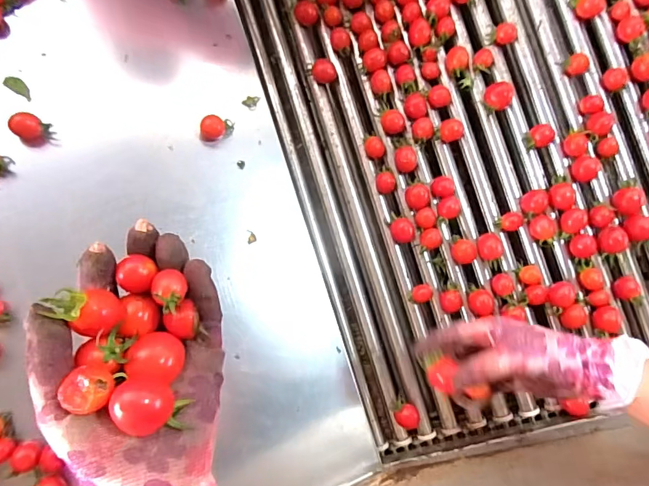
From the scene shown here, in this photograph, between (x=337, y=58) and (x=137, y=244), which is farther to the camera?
(x=337, y=58)

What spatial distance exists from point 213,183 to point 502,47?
0.388 meters

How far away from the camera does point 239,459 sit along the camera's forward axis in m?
0.493

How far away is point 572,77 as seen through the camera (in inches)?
20.61

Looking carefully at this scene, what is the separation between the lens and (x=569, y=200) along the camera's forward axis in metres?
0.515

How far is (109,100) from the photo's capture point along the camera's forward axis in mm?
515

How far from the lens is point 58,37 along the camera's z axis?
1.662 feet

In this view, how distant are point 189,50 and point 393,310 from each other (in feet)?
1.363

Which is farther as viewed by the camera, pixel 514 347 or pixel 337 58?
pixel 337 58

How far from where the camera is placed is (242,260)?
1.730ft

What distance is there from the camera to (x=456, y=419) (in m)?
0.553

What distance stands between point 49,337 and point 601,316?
539 mm

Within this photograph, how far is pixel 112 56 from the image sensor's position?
52.4 centimetres

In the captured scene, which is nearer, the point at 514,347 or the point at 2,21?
the point at 514,347

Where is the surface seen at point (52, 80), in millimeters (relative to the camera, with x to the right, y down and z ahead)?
(-305, -183, 498)

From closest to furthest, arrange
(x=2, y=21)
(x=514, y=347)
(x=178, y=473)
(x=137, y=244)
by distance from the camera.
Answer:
(x=178, y=473) < (x=137, y=244) < (x=514, y=347) < (x=2, y=21)

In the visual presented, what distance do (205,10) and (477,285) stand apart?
1.604 feet

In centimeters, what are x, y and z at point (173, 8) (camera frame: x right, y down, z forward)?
(-18.9, -29.4, 55.6)

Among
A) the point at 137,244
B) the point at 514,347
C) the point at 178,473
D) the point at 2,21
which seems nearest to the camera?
the point at 178,473

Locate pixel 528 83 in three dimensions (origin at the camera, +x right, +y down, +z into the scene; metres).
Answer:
(0.246, -0.193, 0.537)

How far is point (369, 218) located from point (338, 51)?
21.7 centimetres

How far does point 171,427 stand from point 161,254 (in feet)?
0.317

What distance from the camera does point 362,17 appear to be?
1.835 ft
